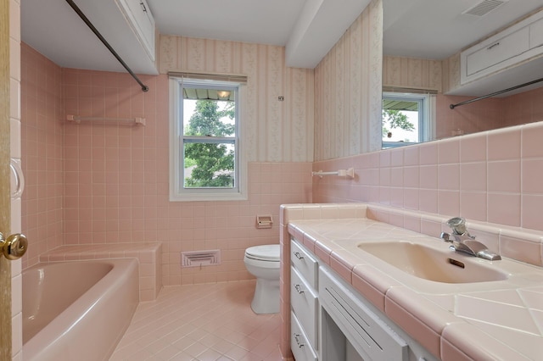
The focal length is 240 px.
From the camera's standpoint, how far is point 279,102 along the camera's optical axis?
8.18ft

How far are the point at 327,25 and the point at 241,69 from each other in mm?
934

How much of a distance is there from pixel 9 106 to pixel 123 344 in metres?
1.62

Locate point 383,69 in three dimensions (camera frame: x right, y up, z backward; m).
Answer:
(0.68, 0.68, -1.46)

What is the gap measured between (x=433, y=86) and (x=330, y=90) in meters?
1.14

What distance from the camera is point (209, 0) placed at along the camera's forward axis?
6.10ft

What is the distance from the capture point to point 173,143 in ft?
7.65

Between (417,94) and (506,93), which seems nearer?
(506,93)

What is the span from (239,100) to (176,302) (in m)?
1.96

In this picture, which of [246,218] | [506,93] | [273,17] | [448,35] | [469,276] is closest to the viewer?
[469,276]

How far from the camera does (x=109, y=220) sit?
223cm

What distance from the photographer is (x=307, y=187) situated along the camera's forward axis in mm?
2590

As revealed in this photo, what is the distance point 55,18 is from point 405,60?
2128 mm

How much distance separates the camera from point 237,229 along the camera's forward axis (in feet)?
7.97

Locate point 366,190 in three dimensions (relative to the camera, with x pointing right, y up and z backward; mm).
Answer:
(633, -65, -1586)

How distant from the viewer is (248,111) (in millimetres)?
2428

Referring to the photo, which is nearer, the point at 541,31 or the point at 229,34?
the point at 541,31

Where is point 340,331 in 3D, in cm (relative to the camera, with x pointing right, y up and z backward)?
(27, -58, -92)

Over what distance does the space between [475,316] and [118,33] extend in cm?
219

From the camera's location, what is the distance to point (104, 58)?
6.50ft

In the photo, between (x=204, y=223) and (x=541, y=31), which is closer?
(x=541, y=31)

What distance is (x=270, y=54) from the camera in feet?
8.07

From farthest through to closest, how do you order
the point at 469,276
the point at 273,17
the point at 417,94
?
the point at 273,17
the point at 417,94
the point at 469,276
